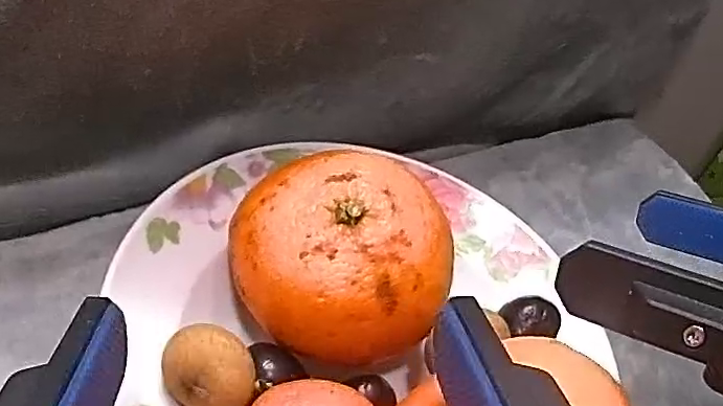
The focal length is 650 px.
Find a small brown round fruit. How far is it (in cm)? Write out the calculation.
Location: (208, 365)
Edges: (162, 370), (253, 370)
Span in the image = 253 - 162 = 91 px
Physical span ≈ 2.5 cm
Distance from the camera = focal length × physical span / span in the image = 650 × 2.5 / 91 = 17.9 cm
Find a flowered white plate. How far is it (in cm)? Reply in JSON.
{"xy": [167, 276], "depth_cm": 20.1}
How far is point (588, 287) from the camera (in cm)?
13.7
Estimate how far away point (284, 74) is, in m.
0.249
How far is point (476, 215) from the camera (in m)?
0.253
